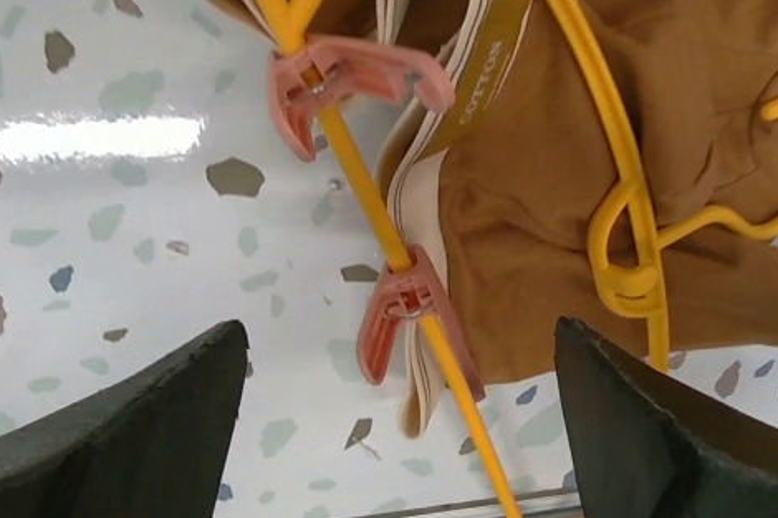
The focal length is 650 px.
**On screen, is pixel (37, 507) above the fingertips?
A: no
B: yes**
A: no

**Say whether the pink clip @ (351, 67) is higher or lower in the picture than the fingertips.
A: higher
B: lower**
A: higher

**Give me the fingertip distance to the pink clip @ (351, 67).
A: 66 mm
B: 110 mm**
A: 66 mm

